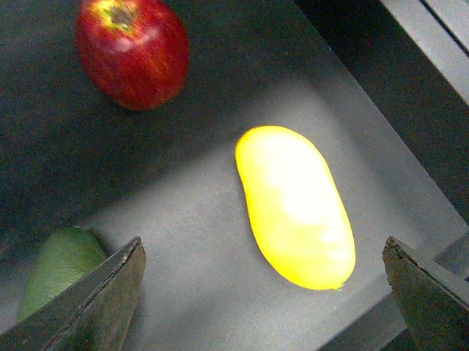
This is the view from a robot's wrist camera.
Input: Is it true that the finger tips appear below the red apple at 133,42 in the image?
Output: Yes.
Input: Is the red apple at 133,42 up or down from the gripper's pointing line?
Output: Up.
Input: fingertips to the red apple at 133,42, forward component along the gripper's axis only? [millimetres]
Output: 107 mm.
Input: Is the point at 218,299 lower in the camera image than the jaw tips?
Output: Yes.
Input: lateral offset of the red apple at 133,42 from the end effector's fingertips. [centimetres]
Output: 6.7 cm left.
